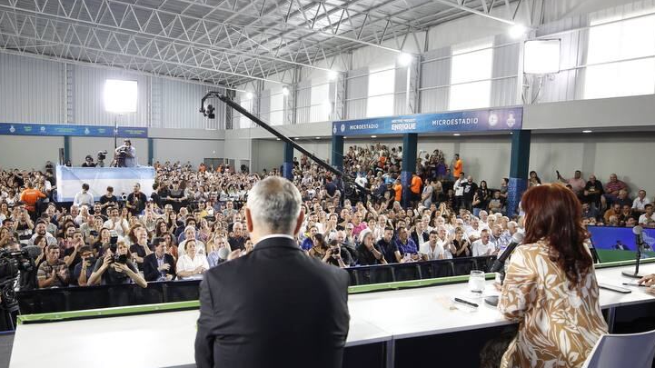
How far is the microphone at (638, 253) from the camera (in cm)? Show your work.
Edges: (639, 224), (635, 276)
Physical size across the view ≈ 34.5 cm
Size in pixels = √((639 − 635)² + (276 − 224)²) = 52 px
Focal length ≈ 520 px
Distance from the camera = focal length × physical size ÷ size in pixels = 520 × 34.5 ÷ 52 = 345.0 cm
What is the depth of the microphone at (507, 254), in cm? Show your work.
Edges: (521, 230), (493, 272)
Physical size across the view ≈ 30.9 cm
Size in pixels = √((521 − 493)² + (272 − 230)²) = 50 px
Distance from the camera = focal length × physical size ÷ size in pixels = 520 × 30.9 ÷ 50 = 321.4 cm
